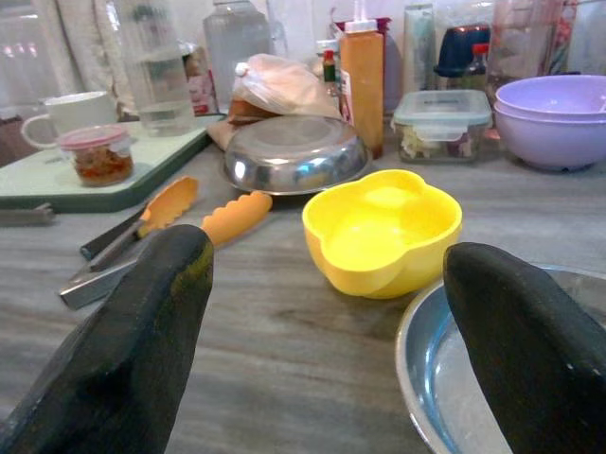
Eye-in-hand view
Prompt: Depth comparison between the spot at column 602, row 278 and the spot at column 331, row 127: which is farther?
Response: the spot at column 331, row 127

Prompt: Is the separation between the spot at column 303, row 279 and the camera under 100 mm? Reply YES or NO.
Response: NO

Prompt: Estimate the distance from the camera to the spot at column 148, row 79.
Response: approximately 615 mm

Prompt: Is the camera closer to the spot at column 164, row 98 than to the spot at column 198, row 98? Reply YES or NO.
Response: YES

